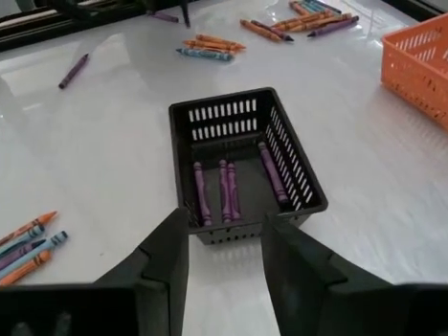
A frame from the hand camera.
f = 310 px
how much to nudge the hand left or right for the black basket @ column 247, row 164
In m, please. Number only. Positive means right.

0.04

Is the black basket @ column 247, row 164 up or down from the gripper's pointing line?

down

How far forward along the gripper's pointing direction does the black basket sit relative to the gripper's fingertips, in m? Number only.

0.22

